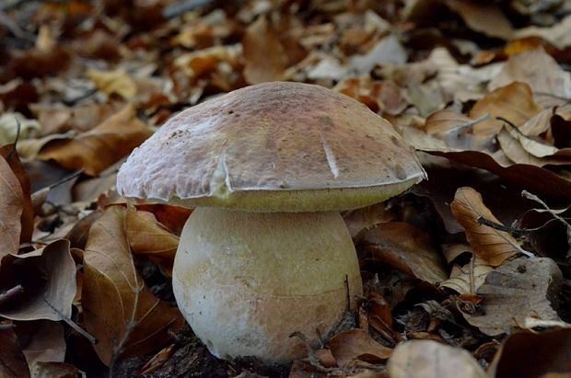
### Can you tell how far the mushroom cap located at (272, 154) is from the camera in m? Number only.
0.322

### How long does the mushroom cap located at (272, 154) measure from end to end in m? Number only.
0.109

### What's the grasp width for the mushroom located at (269, 209) in m? Number only.
0.114

### How much is the width of the mushroom stem located at (263, 280) in m? Number only.
0.075

### Along the viewing direction, how far away is the beech leaf located at (121, 294) in m? Number only.
0.389

